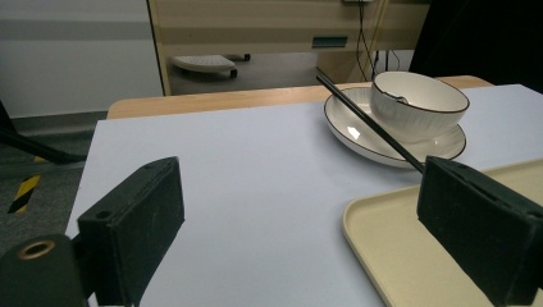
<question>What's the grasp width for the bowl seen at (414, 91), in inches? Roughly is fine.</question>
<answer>4</answer>
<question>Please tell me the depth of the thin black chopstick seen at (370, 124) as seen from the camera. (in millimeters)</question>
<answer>339</answer>
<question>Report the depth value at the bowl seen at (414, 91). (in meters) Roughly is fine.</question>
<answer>0.39</answer>
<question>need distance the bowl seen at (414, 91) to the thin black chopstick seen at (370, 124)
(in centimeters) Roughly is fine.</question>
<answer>11</answer>
